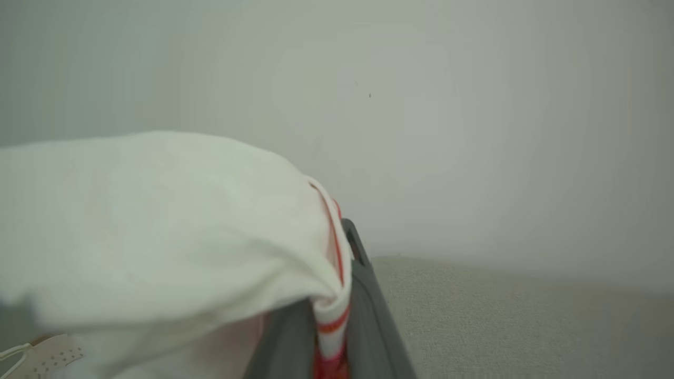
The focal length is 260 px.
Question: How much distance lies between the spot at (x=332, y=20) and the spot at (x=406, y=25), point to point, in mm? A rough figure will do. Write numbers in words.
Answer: one hundred twenty-five millimetres

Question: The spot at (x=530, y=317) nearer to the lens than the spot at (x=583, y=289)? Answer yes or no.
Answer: yes

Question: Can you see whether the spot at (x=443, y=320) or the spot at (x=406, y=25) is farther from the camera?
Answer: the spot at (x=406, y=25)

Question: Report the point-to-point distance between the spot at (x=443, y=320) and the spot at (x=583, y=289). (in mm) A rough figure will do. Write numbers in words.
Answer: two hundred ninety-five millimetres

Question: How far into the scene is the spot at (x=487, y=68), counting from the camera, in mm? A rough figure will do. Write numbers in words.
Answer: four hundred thirty-seven millimetres

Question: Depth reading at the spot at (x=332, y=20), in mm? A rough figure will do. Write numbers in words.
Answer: four hundred twenty-seven millimetres

